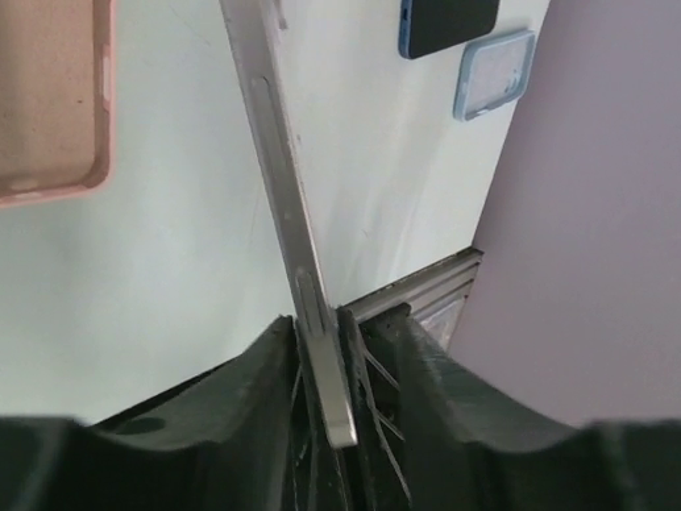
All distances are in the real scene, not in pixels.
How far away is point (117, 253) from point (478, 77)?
388 millimetres

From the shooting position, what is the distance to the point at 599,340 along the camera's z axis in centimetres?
68.3

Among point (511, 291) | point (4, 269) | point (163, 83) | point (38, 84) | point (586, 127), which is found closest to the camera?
point (38, 84)

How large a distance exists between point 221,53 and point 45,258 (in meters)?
0.142

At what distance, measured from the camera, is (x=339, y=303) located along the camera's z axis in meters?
0.505

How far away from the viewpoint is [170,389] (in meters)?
0.365

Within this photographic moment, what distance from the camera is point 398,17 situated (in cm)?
38.7

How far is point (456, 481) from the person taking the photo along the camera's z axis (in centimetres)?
6.8

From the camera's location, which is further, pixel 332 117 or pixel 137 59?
pixel 332 117

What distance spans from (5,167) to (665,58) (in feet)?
2.094

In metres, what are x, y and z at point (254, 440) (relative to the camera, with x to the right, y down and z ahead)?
(-0.015, 0.031, 0.086)

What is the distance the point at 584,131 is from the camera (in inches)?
24.79

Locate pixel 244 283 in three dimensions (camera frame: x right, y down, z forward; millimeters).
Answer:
(-71, 20, 379)

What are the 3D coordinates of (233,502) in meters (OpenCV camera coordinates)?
(-0.015, 0.035, 0.072)

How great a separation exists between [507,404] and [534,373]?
29.22 inches

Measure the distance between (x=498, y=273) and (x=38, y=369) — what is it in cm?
62.2

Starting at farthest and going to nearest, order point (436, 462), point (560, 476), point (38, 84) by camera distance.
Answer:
point (38, 84) → point (436, 462) → point (560, 476)

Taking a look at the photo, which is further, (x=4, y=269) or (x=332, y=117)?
(x=332, y=117)

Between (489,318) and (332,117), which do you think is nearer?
(332,117)

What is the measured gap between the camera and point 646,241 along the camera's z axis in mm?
618

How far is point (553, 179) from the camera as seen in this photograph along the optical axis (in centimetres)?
66.7

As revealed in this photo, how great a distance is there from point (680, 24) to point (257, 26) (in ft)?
2.047

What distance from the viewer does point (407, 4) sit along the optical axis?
14.98 inches
